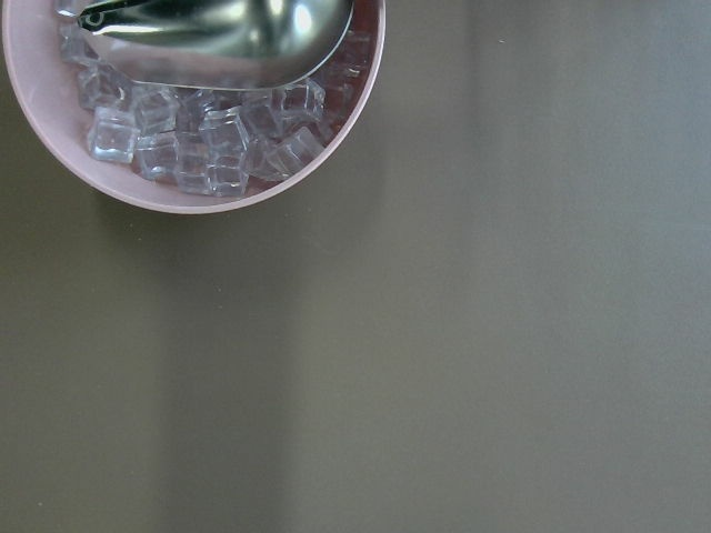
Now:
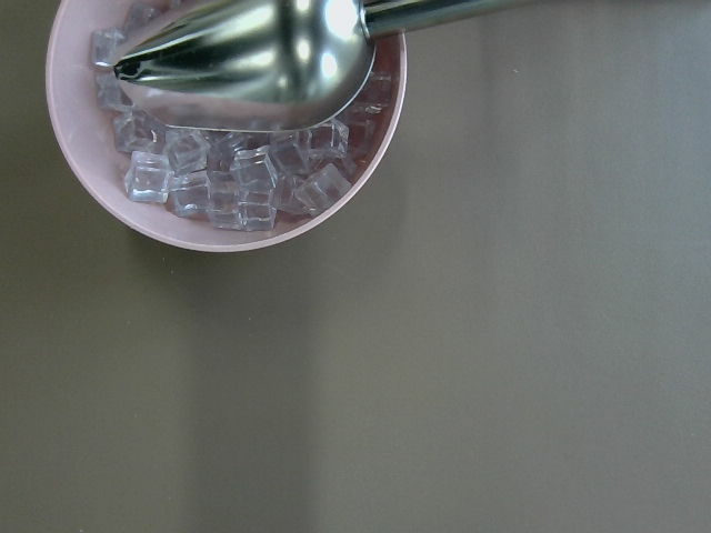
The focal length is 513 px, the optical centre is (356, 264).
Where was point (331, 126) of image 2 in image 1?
[306, 86]
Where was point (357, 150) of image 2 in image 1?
[333, 115]
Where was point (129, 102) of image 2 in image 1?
[94, 56]
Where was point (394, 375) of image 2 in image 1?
[368, 351]
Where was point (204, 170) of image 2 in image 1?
[173, 131]
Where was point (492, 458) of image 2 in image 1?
[464, 436]
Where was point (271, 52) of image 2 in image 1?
[243, 3]
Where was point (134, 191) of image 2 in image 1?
[97, 149]
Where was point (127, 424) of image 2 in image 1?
[90, 395]
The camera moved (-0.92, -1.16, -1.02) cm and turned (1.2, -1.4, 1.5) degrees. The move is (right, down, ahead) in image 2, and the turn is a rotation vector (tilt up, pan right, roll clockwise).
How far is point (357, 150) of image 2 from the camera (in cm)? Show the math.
In image 1: (333, 115)
Lens distortion: small
Without the rotation = (333, 115) rotated by (-1.2, 1.4, -1.5) degrees = (342, 127)
Parallax in y = 127 − 150 = -23 px
Pixels from centre = 127 − 264 = -137 px
Depth = (focal length × move down − pixels from centre × move ahead) ÷ parallax = (513 × (-1.16) − (-137) × (-1.02)) ÷ (-23) = (-595.08 − 139.74) ÷ (-23) = -734.82 ÷ (-23) = 31.9 cm
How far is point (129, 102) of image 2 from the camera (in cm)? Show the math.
In image 1: (94, 56)
Lens distortion: small
Without the rotation = (94, 56) rotated by (-1.2, 1.4, -1.5) degrees = (107, 77)
Parallax in y = 77 − 102 = -25 px
Pixels from centre = 77 − 264 = -187 px
Depth = (focal length × move down − pixels from centre × move ahead) ÷ parallax = (513 × (-1.16) − (-187) × (-1.02)) ÷ (-25) = (-595.08 − 190.74) ÷ (-25) = -785.82 ÷ (-25) = 31.4 cm
